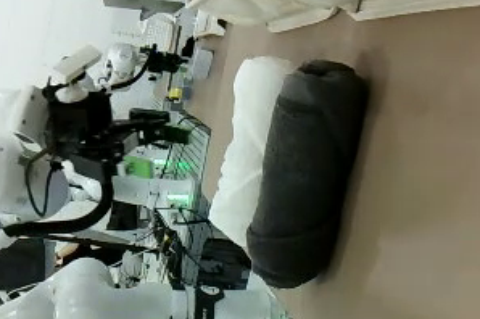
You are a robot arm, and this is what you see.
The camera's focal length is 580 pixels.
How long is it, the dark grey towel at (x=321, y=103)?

21 cm

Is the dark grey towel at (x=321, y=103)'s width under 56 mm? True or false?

false

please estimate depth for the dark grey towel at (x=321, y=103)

49 cm

